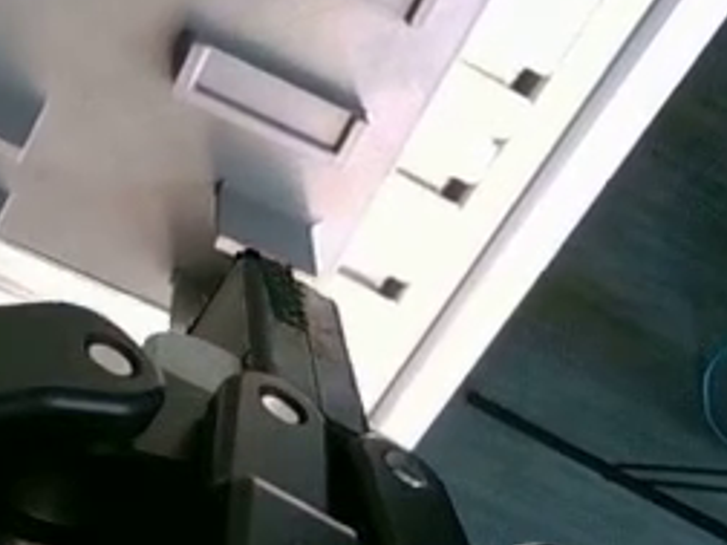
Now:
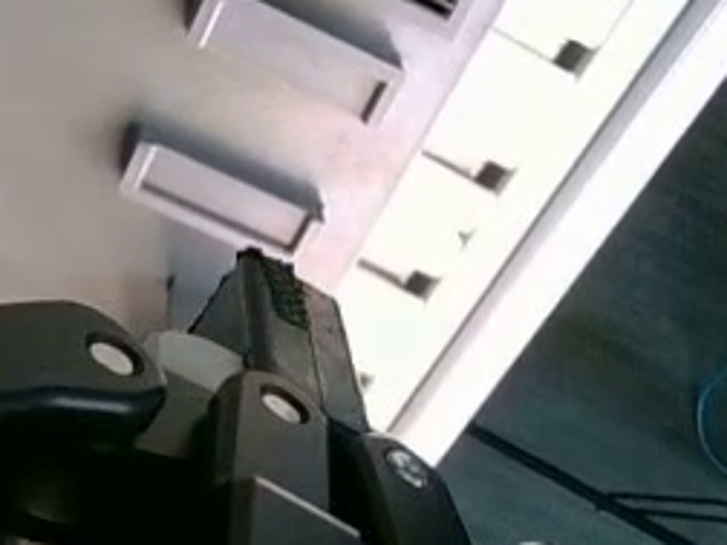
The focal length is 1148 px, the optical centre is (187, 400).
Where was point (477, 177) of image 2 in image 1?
[512, 84]
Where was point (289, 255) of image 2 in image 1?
[333, 163]
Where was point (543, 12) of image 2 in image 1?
out of view
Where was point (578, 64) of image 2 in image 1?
out of view
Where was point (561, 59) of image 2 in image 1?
out of view
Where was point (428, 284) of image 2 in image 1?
[464, 189]
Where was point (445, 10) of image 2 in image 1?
out of view
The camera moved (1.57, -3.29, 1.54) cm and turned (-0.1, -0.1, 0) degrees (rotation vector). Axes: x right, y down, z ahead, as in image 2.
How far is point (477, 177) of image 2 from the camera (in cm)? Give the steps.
In image 1: (512, 84)
Lens distortion: small
Without the rotation = (512, 84) rotated by (0.1, 0.1, 0) degrees = (514, 82)
Disparity in y = 82 - 177 = -95 px
Pixels from centre = 82 - 400 = -318 px
Depth = (focal length * move down - pixels from centre * move ahead) / disparity = (1148 * (-3.29) - (-318) * 1.54) / (-95) = (-3776.92 - (-489.72)) / (-95) = -3287.2 / (-95) = 34.6 cm
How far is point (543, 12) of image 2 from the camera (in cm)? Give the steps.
In image 1: out of view, so can't triangulate
Depth: about 30.9 cm
